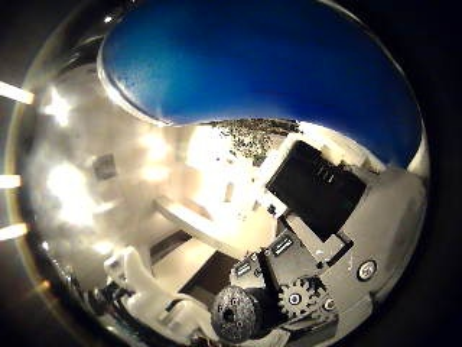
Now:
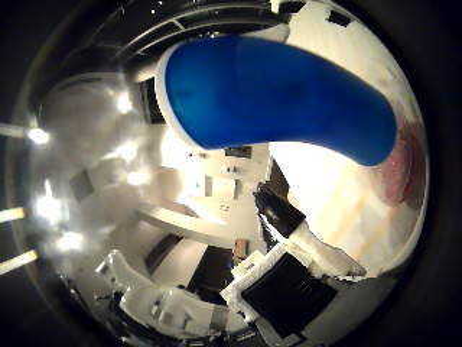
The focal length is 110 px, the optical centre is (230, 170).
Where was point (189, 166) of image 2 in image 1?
[214, 170]
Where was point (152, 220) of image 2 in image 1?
[167, 214]
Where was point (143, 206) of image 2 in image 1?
[162, 198]
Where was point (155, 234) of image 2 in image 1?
[166, 228]
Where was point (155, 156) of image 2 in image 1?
[181, 153]
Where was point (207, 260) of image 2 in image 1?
[211, 264]
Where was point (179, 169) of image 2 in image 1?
[203, 171]
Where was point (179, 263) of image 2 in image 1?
[184, 261]
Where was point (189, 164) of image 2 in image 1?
[214, 167]
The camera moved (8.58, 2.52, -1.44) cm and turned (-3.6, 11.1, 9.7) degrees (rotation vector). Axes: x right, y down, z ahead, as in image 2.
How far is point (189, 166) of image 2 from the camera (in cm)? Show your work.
Same point in image 1: (214, 170)
Lens distortion: small
Without the rotation = (214, 170) rotated by (3.6, -11.1, -9.7) degrees = (191, 168)
Parallax in x = 191 - 189 = 2 px, too small to triangulate
Estimated depth ~ 301.8 cm
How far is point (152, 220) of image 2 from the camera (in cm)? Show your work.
Same point in image 1: (167, 214)
Lens distortion: too large to triangulate
Estimated depth ~ 266.9 cm
